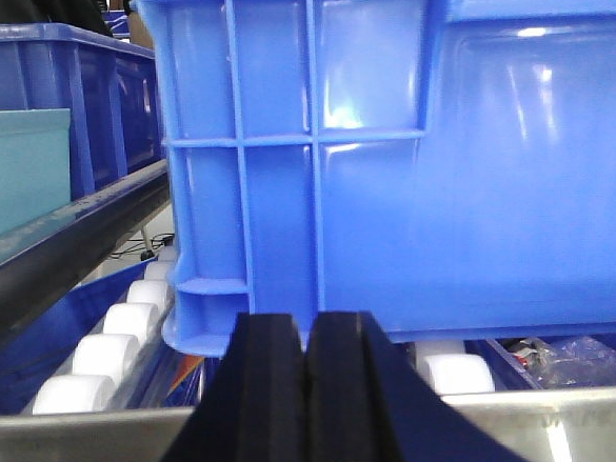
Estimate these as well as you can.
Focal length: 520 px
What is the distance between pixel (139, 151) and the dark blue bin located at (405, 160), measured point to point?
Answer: 51.4 cm.
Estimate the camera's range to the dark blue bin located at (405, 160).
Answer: 21.7 cm.
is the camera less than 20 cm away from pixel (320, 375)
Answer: Yes.
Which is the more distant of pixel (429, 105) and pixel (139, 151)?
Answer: Pixel (139, 151).
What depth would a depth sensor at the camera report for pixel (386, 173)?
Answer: 21.9 cm.
